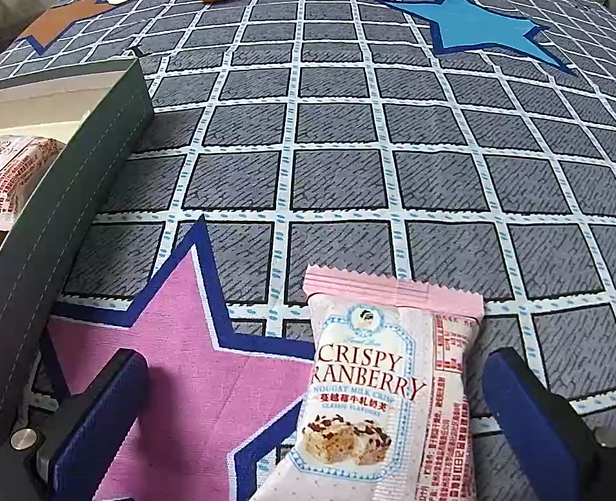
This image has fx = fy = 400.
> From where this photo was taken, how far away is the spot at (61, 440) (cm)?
approx. 6.2 centimetres
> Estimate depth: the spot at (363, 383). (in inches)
approx. 3.6 inches
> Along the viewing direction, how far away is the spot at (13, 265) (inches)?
approx. 3.9 inches
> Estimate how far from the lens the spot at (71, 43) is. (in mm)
approx. 272 millimetres
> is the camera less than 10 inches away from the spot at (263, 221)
yes
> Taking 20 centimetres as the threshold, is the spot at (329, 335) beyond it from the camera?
no
